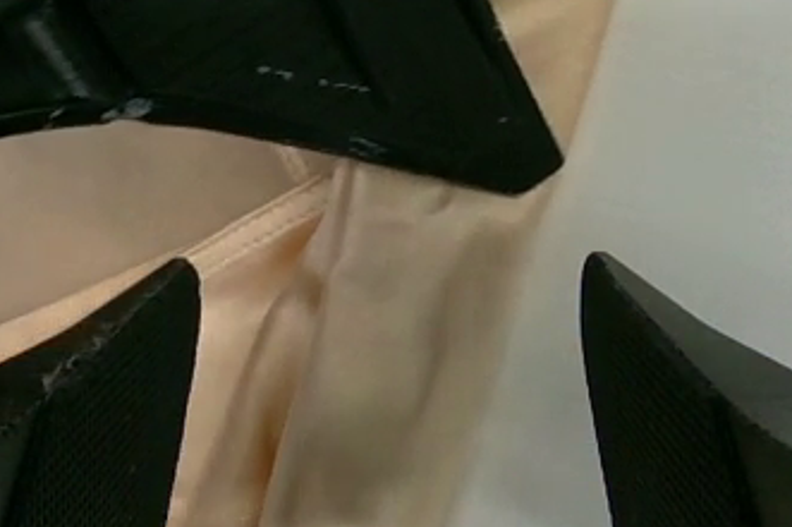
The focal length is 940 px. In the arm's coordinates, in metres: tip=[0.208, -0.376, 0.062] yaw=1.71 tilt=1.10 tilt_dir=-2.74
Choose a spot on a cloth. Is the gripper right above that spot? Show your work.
Cloth: at (360, 286)
Where the gripper would land: (463, 282)
Error right in the image ≈ -0.014 m
Error up in the image ≈ -0.001 m
Image right, in the arm's axes = (cos(yaw), sin(yaw)) = (cos(1.71), sin(1.71)) = (-0.139, 0.990)
Image up, in the arm's axes = (-sin(yaw), cos(yaw)) = (-0.990, -0.139)
Move = error right × image right + error up × image up = -0.014 × (-0.139, 0.990) + (-0.001) × (-0.990, -0.139) = (0.003, -0.014) m
Target = tip + move = (0.208, -0.376) + (0.003, -0.014) = (0.211, -0.390) m
Length of the move = √(0.003² + (-0.014)²) = 0.014 m
Lined up (within 0.02 m)? 0.014 < 0.02, so yes
